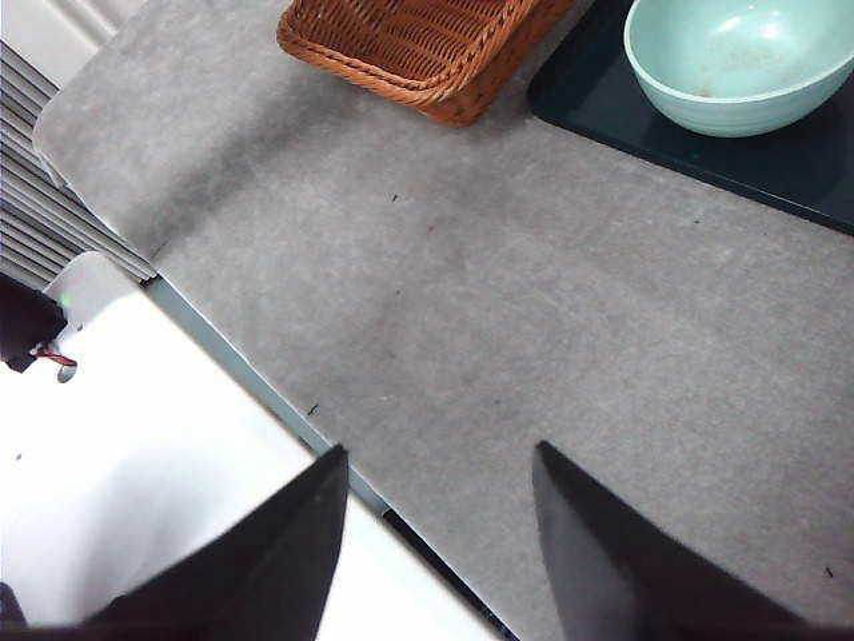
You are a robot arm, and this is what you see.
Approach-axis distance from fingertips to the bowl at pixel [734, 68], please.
28.4 cm
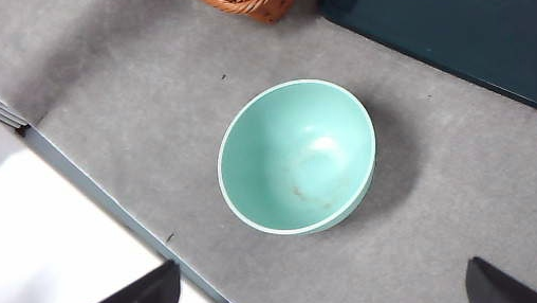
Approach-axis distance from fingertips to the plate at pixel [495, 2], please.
31.5 cm
